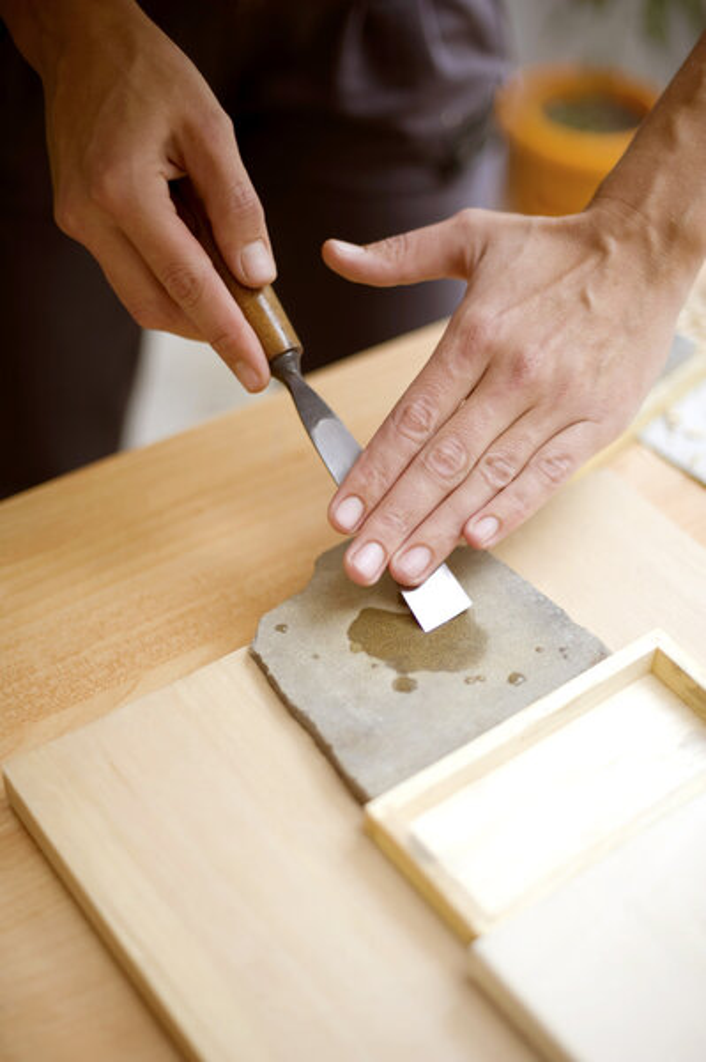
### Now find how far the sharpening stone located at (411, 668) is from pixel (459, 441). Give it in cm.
10.4

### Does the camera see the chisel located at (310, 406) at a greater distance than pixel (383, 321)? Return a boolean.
False

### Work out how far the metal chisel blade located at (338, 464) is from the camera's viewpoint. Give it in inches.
24.5

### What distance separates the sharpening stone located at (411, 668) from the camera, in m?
0.578

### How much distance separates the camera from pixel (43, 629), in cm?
61.8

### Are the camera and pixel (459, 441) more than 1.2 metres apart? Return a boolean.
False

